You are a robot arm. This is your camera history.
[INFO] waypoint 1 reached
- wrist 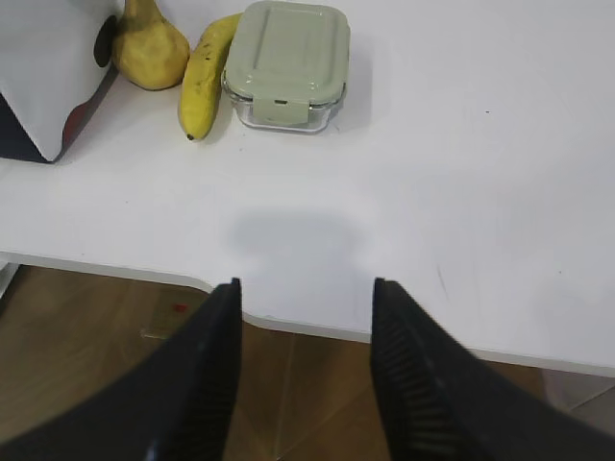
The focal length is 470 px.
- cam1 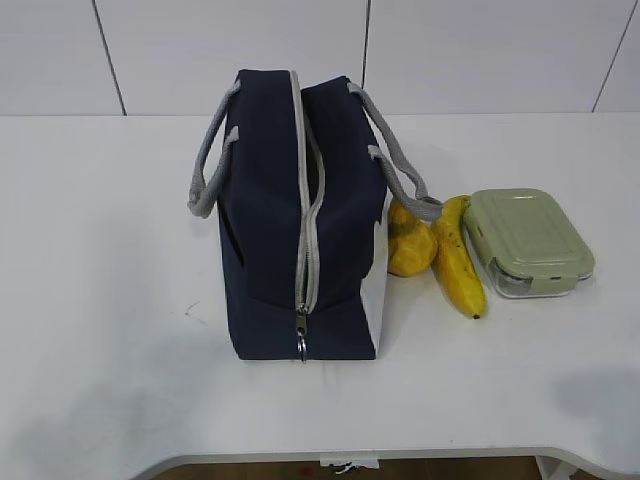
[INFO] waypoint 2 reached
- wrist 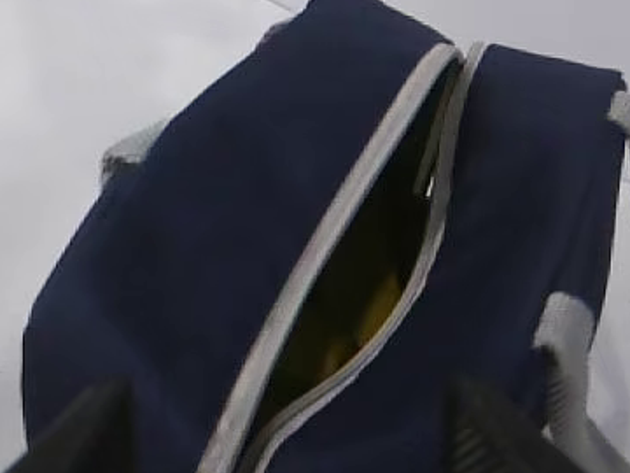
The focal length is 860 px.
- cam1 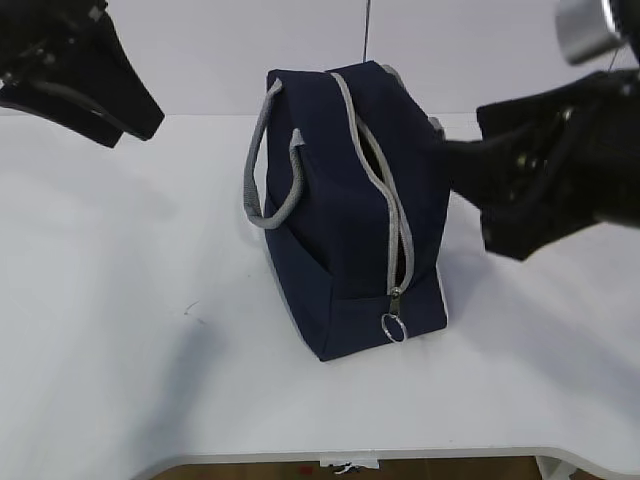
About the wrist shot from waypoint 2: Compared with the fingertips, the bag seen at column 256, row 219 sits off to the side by 0.005 meters to the left.
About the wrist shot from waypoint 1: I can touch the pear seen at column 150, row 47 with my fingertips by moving 0.130 meters to the left, 0.033 meters up and 0.346 meters forward.
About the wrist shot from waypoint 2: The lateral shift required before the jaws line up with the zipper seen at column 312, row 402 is 0.008 meters to the right.
